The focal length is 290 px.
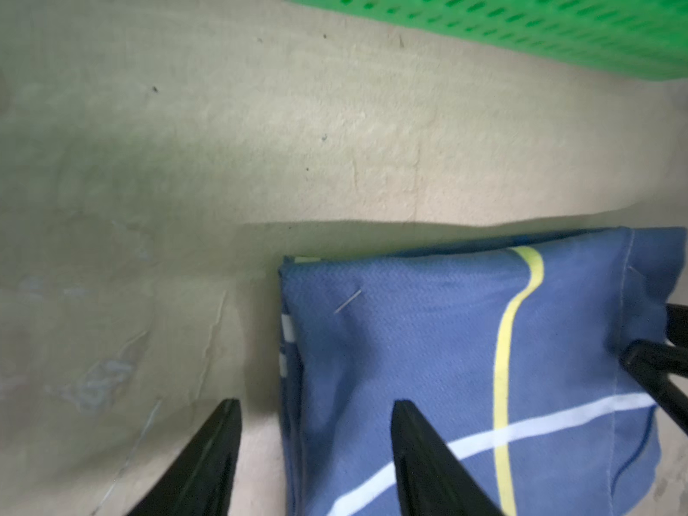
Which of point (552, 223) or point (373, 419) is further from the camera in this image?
point (552, 223)

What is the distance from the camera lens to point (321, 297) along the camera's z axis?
0.100m

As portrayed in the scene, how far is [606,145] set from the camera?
15.5cm

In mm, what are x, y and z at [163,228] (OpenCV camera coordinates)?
(-56, -9, 84)

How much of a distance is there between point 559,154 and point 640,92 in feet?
0.208

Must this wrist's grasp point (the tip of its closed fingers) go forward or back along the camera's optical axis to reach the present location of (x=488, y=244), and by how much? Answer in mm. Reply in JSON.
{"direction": "forward", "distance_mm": 38}

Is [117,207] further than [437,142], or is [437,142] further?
[437,142]

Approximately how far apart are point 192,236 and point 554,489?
0.218 metres

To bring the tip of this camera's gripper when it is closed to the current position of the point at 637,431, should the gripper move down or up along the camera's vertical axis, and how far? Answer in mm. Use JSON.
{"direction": "down", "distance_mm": 48}

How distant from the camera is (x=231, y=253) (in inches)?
3.66

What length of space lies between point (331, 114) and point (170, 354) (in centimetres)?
9.3

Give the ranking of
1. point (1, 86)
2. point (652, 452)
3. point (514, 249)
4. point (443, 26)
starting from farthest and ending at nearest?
point (652, 452)
point (514, 249)
point (443, 26)
point (1, 86)

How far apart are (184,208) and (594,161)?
18.9 cm

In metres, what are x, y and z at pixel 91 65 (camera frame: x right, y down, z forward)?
(-0.069, -0.050, 0.072)

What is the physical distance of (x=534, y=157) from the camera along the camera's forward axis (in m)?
0.138

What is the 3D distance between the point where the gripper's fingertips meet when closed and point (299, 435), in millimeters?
16

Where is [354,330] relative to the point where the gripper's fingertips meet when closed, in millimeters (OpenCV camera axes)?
(11, -24, 8)

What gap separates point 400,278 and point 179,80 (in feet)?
0.306

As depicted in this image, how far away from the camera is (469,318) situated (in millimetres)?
126

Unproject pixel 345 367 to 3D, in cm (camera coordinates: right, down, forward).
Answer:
(0.0, 3.6, 10.4)

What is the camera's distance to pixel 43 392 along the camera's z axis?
3.07 inches

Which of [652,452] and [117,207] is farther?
[652,452]

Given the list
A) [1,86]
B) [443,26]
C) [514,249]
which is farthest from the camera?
[514,249]

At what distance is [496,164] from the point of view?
0.130 metres

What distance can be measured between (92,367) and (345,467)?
90mm

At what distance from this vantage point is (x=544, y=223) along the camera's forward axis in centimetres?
14.6

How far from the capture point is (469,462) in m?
0.139
